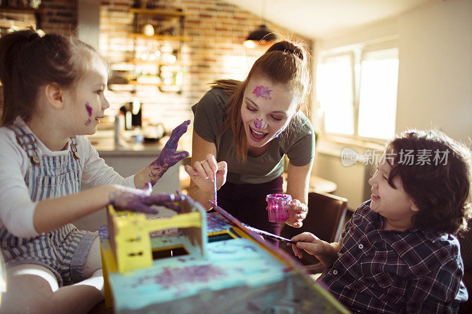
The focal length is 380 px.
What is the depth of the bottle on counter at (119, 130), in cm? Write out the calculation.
Endpoints: (119, 111), (120, 146)
Actual size ≈ 32.0 cm
Size in pixels = √((120 − 119)² + (146 − 111)²) = 35 px
Distance = focal length × actual size / size in pixels = 380 × 32.0 / 35 = 347.4 cm
